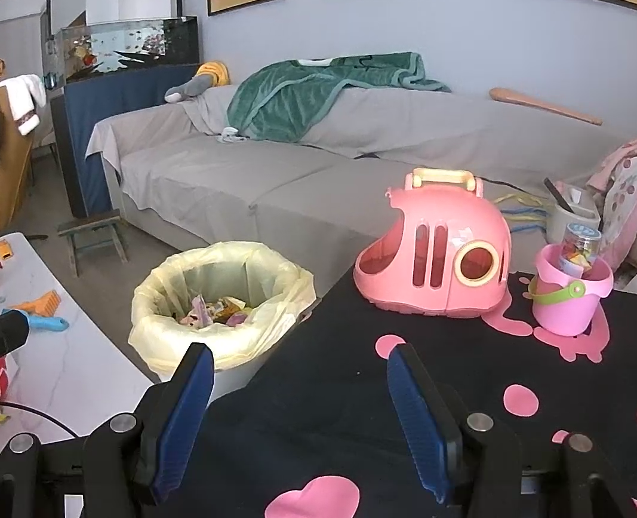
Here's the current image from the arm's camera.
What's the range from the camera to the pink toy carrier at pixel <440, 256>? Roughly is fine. Depth: 42 cm.
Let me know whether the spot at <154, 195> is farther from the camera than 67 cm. yes
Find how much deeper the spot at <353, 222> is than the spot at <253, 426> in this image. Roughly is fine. Around 60 cm deeper.
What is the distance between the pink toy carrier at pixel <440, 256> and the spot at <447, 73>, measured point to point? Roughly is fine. It comes to 128 cm.
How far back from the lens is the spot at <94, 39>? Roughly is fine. Approximately 163 cm.
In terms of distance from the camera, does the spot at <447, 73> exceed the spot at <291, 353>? yes
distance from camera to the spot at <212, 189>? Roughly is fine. Roughly 121 cm from the viewpoint.
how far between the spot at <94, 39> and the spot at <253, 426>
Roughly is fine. Looks like 237 cm.
